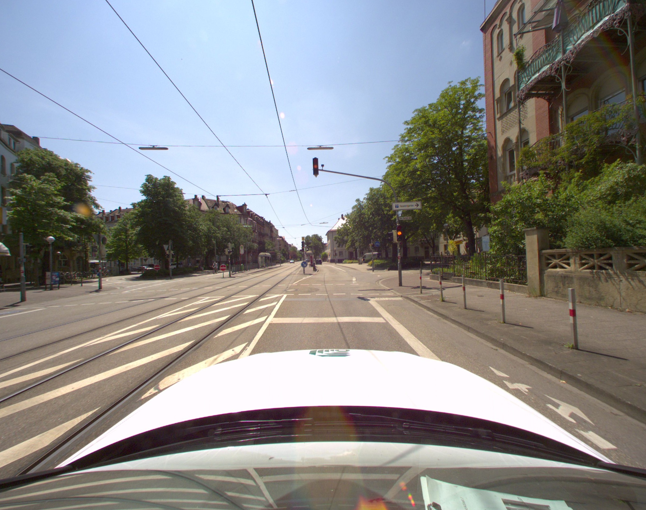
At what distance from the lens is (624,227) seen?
5.50 metres

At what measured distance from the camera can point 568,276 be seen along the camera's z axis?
256 inches

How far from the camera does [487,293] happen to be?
8.57 m

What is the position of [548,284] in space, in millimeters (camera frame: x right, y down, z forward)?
(6496, 848, 7071)

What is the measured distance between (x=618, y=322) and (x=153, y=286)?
80.8 ft

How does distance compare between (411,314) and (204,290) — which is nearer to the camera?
(411,314)

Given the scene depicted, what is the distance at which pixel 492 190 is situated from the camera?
55.0 feet

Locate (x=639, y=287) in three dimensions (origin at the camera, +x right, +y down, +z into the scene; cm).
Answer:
(657, 66, 506)

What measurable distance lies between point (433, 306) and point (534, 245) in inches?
142

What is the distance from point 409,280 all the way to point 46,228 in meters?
28.4

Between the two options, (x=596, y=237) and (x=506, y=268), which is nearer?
(x=596, y=237)

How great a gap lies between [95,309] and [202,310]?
15.9ft

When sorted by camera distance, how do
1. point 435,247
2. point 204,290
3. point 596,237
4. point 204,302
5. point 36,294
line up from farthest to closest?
point 435,247, point 36,294, point 204,290, point 204,302, point 596,237

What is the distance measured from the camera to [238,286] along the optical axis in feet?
51.5

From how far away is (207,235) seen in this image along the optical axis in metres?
42.0

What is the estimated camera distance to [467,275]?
35.9 feet

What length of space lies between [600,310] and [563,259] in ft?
7.12

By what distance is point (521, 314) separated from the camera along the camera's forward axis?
5.71m

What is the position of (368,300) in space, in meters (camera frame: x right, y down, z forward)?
(1.66, 1.65, 8.97)

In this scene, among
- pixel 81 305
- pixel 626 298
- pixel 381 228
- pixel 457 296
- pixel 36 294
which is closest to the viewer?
pixel 626 298

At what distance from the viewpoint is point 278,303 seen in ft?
27.8

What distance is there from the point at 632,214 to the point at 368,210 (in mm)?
26816

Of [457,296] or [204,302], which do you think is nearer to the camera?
[457,296]
